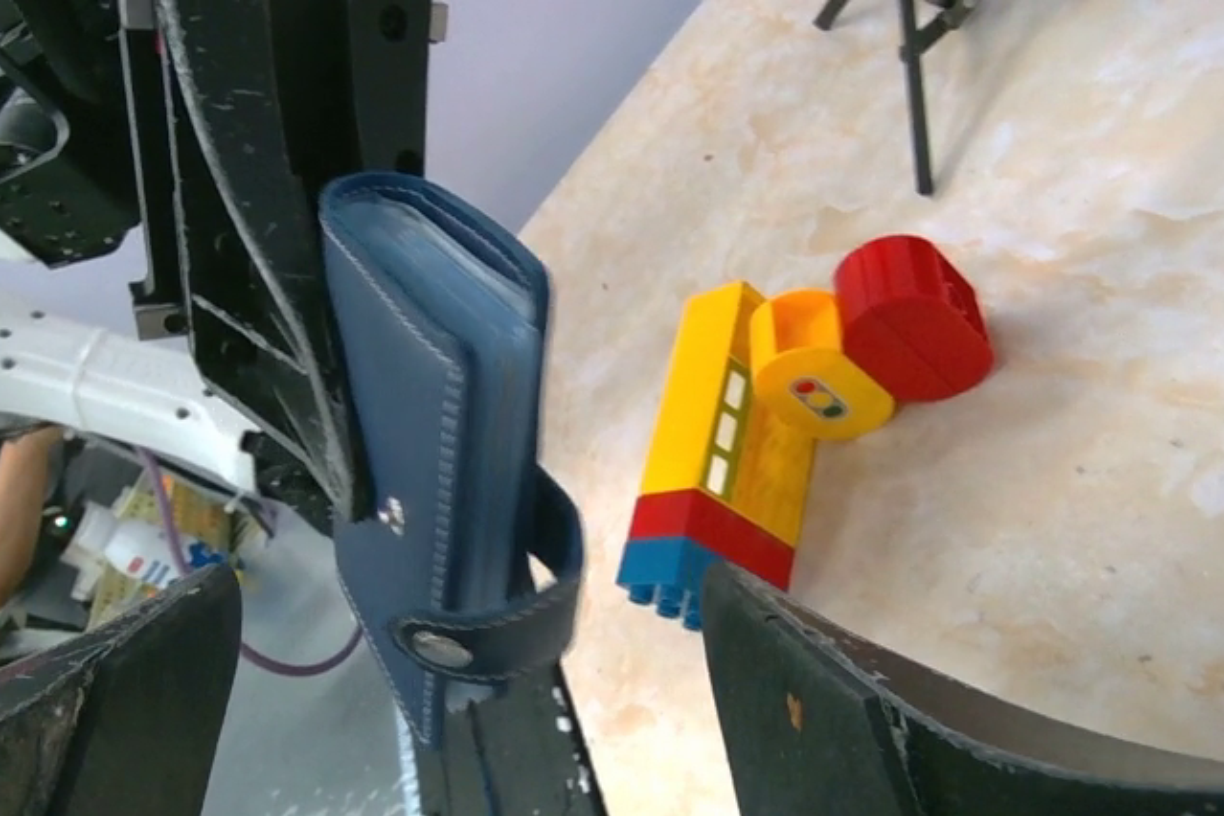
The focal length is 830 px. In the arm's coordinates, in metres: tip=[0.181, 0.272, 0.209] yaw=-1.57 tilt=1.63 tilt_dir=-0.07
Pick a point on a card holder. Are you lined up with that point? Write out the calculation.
Card holder: pixel (439, 282)
Going straight down, the gripper lands at: (470, 579)
Error right in the picture ≈ 0.028 m (as if seen from straight overhead; perspective puts the point's pixel left of the landing spot)
Error up in the picture ≈ 0.030 m
Picture right, in the arm's axes = (cos(yaw), sin(yaw)) = (cos(-1.57), sin(-1.57)) = (0.001, -1.000)
Picture up, in the arm's axes = (-sin(yaw), cos(yaw)) = (1.000, 0.001)
Move = error right × picture right + error up × picture up = 0.028 × (0.001, -1.000) + 0.030 × (1.000, 0.001) = (0.030, -0.028) m
New position = tip + move = (0.181, 0.272) + (0.030, -0.028) = (0.211, 0.244) m
Distance to move = √(0.030² + (-0.028)²) = 0.041 m
Lined up (within 0.02 m)? 0.041 ≥ 0.02, so no
